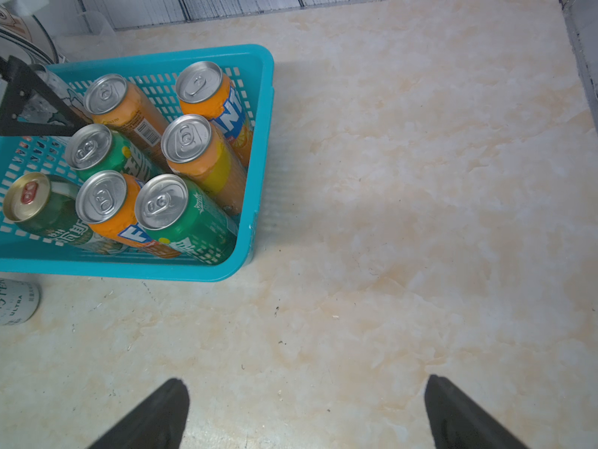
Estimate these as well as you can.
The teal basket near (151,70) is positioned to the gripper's left.
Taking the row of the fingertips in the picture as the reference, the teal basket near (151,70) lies above it.
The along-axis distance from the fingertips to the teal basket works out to 0.32 meters.
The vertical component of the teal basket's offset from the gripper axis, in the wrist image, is 0.12 meters up.
